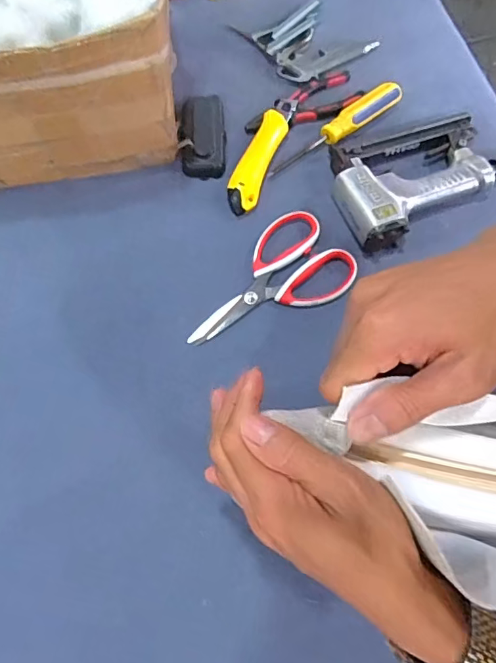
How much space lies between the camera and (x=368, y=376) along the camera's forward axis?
0.252 meters

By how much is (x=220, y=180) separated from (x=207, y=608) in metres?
0.427

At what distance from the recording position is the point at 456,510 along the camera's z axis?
0.881ft

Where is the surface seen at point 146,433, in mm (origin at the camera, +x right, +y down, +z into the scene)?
(-102, 97, 474)

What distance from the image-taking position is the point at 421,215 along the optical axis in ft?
1.810

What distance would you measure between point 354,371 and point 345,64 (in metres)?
0.519

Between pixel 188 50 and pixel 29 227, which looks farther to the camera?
pixel 188 50

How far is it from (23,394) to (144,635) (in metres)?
0.241

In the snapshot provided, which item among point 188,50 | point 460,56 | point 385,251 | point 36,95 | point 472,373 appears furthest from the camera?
point 460,56

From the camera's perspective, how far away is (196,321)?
0.505m

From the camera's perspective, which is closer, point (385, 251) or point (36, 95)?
point (36, 95)

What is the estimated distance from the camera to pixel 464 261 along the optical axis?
0.259 meters

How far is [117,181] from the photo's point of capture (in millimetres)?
534

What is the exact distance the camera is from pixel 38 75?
383 mm

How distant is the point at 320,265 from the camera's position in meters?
0.526

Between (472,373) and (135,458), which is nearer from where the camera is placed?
(472,373)

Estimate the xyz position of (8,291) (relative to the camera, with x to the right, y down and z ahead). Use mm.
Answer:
(-259, -45, 496)

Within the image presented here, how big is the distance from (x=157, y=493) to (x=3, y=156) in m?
0.379

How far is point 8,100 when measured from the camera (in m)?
0.403

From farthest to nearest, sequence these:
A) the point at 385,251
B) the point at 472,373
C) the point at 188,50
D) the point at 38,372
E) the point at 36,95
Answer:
the point at 188,50 > the point at 385,251 > the point at 38,372 > the point at 36,95 > the point at 472,373

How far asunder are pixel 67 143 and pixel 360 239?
1.069 feet

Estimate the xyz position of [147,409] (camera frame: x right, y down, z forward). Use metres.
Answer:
(-0.102, 0.075, 0.482)

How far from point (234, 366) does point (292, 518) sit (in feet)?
0.822
